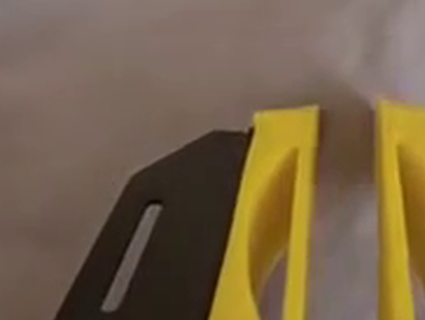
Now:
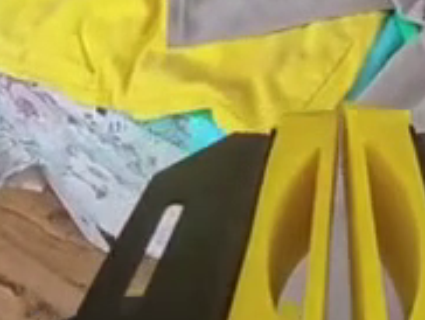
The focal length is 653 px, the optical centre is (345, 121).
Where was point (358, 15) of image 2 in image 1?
out of view
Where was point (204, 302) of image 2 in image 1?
on the gripper
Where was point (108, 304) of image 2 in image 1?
on the gripper
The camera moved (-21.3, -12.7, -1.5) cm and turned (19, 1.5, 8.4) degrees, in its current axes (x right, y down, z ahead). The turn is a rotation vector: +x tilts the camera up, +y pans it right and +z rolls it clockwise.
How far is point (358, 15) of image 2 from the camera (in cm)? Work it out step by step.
Match in image 1: out of view, so can't triangulate
Estimated depth: about 59.4 cm
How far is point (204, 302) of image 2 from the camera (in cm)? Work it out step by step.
Match in image 1: it moves with the camera, so can't triangulate
Estimated depth: about 8.0 cm
